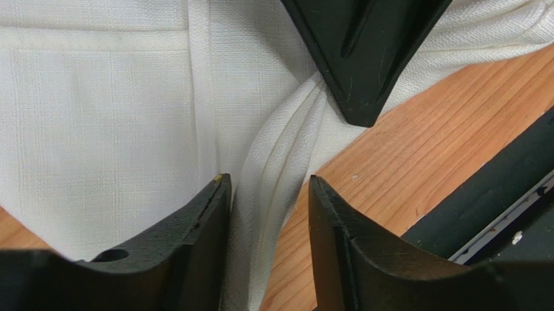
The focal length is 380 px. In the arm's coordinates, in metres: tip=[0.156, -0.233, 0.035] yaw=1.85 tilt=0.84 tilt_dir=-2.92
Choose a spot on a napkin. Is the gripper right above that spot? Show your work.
Napkin: at (68, 83)
Where the gripper would land: (268, 182)
Offset right in the picture ≈ -0.088 m
Offset up in the picture ≈ 0.042 m
Picture right, in the arm's axes = (cos(yaw), sin(yaw)) = (cos(1.85), sin(1.85)) = (-0.276, 0.961)
Picture up, in the arm's axes = (-sin(yaw), cos(yaw)) = (-0.961, -0.276)
Move = offset right · picture right + offset up · picture up = -0.088 · (-0.276, 0.961) + 0.042 · (-0.961, -0.276) = (-0.016, -0.096) m
New position = tip + move = (0.156, -0.233) + (-0.016, -0.096) = (0.140, -0.329) m
Distance to move = √((-0.016)² + (-0.096)²) = 0.097 m
Lined up (within 0.02 m)? 0.097 ≥ 0.02, so no
